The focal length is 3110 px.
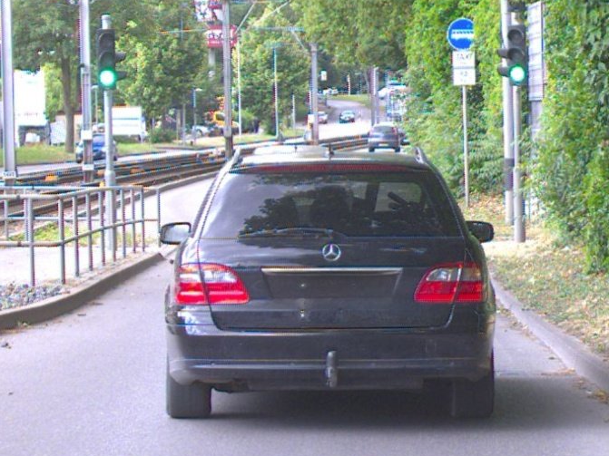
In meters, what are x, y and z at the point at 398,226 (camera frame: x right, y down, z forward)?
(0.50, -0.01, 16.49)

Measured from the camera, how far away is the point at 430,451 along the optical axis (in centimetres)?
1532

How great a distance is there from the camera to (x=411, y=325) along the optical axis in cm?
1554

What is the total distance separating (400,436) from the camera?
16.0 meters

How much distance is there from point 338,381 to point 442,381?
1.80 feet

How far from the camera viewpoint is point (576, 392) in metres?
19.0

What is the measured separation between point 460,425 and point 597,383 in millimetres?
3142

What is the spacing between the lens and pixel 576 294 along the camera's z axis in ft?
92.7

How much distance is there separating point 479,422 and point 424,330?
113cm

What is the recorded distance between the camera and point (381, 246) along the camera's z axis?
15.6 meters

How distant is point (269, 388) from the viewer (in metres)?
16.0

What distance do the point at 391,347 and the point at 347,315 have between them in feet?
0.98

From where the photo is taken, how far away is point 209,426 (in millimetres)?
16540

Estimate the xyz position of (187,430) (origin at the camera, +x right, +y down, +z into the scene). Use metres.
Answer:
(-0.62, 1.06, 16.46)

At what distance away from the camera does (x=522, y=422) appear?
54.3ft

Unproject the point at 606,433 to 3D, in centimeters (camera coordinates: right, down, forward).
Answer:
(158, 107, 1624)
